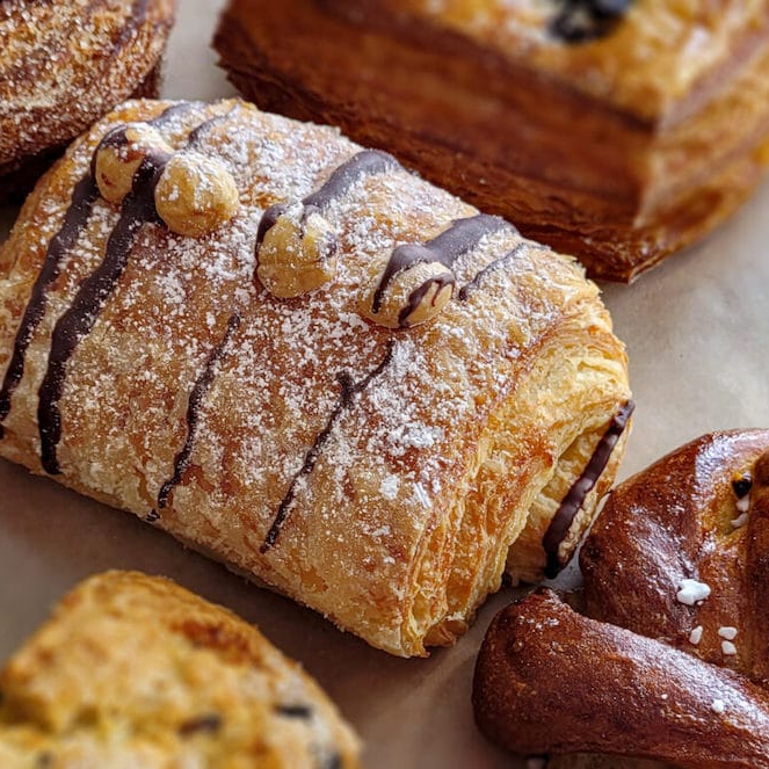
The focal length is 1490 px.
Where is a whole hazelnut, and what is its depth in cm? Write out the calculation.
Pixel: (406, 294)
Edges: (358, 305), (455, 281)
Apparent size = sqrt((455 - 358)^2 + (305 - 281)^2) = 100 px
Actual size ≈ 1.5 cm
Depth = focal length * actual size / apparent size = 1490 * 1.5 / 100 = 22.4 cm
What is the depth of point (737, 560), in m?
0.239
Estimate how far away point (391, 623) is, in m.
0.231
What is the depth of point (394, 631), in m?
0.232
